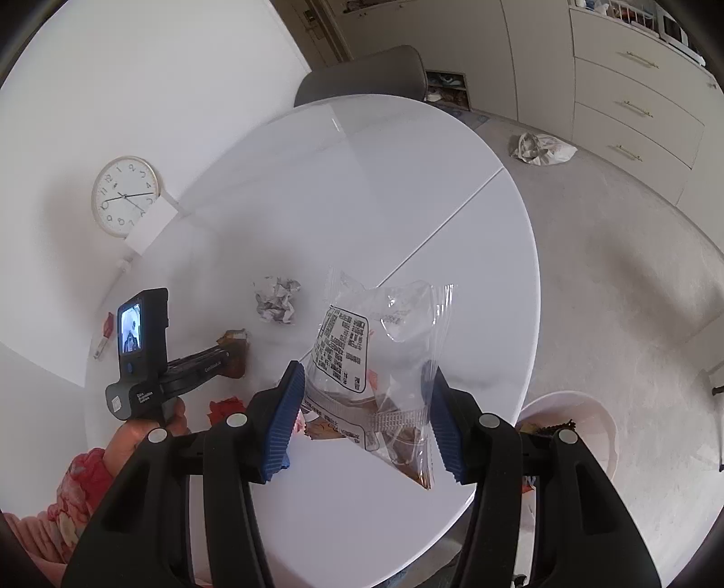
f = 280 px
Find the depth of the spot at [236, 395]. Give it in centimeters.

Looks like 30.8 cm.

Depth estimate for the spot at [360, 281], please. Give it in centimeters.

Approximately 31.9 cm.

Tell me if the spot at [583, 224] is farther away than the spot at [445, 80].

No

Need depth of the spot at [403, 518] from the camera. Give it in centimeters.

Maybe 18.7 cm.

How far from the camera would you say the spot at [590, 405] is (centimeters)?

The depth is 34.3 cm.

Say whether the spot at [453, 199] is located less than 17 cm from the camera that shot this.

No

